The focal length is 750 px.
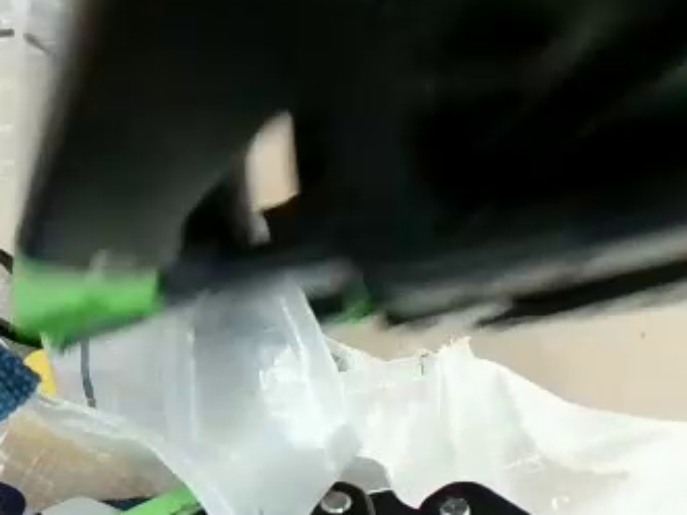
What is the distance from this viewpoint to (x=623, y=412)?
1.370 feet

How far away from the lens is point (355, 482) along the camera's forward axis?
11.9 cm

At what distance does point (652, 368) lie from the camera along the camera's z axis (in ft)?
1.415

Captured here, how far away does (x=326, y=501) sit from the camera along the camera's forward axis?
111 millimetres
